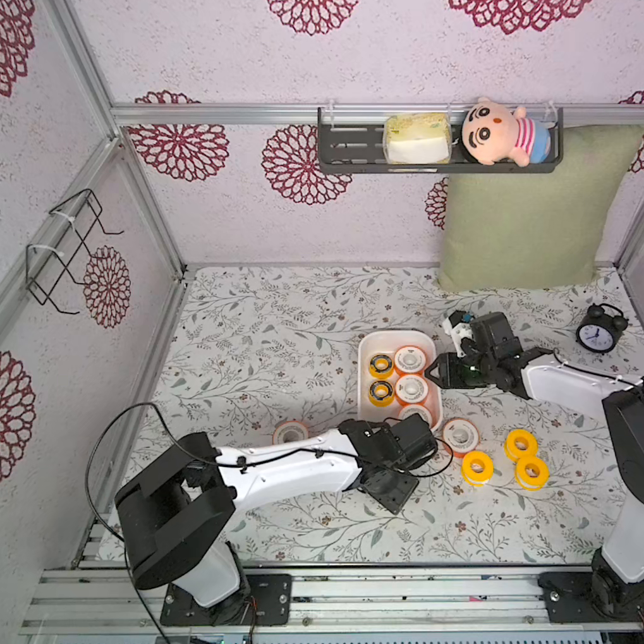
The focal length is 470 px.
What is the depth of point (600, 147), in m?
0.96
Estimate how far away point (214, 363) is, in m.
1.05
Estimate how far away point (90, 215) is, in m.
0.86
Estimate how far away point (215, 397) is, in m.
1.00
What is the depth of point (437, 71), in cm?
91.5
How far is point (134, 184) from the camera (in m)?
1.05
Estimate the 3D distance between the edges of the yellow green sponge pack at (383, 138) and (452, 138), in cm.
13.3
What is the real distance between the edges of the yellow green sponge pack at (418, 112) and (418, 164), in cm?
10.1
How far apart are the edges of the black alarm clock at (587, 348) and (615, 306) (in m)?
0.11
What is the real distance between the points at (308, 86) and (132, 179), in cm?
44.7
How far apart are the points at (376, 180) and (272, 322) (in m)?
0.42
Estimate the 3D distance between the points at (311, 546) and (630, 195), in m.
1.05
